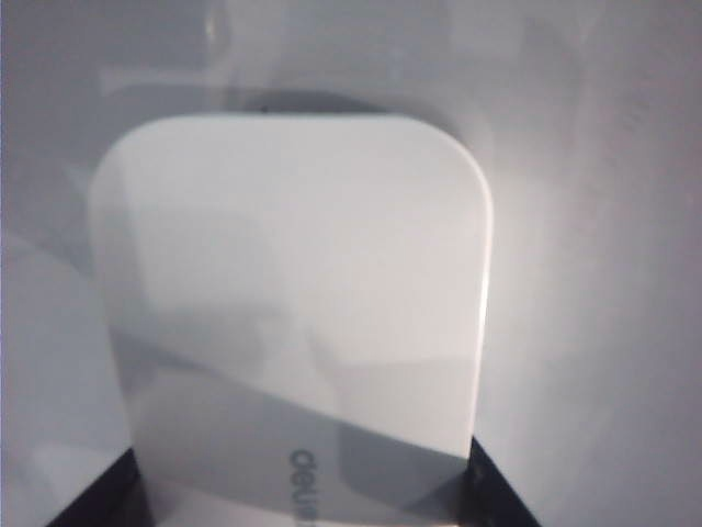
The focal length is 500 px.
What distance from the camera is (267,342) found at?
0.276 feet

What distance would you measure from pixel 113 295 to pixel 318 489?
50mm

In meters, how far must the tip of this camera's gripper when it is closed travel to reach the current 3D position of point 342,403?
0.02

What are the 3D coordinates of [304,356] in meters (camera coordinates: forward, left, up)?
(0.085, 0.009, -0.016)

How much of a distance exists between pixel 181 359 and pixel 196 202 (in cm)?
2.7

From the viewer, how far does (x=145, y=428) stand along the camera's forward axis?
89mm

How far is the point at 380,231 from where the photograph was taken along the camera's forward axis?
0.262 feet

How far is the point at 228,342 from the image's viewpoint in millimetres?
84

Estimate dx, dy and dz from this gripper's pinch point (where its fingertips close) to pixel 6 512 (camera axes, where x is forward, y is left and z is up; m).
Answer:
(0.069, 0.108, -0.046)

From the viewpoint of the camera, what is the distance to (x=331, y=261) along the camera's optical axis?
0.08m

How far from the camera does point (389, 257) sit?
0.08 meters

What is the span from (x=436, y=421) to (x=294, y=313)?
3.3 centimetres

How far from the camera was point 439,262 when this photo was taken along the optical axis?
3.22 inches

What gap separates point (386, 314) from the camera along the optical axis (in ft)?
0.28

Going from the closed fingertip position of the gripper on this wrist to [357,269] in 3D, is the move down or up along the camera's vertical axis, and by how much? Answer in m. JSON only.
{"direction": "up", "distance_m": 0.036}

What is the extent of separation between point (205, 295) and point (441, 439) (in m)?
0.05

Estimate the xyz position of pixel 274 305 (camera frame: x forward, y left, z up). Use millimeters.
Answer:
(82, 14, -7)

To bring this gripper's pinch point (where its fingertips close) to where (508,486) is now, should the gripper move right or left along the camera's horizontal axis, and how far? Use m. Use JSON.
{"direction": "right", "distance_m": 0.035}

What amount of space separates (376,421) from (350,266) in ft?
0.10

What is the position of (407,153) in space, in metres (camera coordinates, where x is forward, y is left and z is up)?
(0.076, -0.008, 0.017)

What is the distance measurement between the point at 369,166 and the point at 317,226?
0.01 metres

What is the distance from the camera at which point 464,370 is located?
8.8 cm
